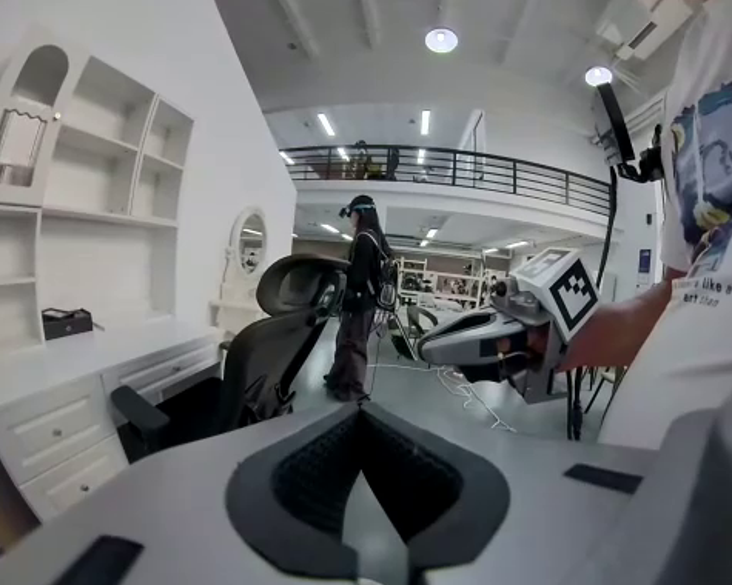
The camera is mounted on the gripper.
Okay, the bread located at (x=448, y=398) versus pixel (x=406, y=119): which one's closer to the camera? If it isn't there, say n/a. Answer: n/a
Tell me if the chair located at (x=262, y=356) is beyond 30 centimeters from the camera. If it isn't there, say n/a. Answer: yes
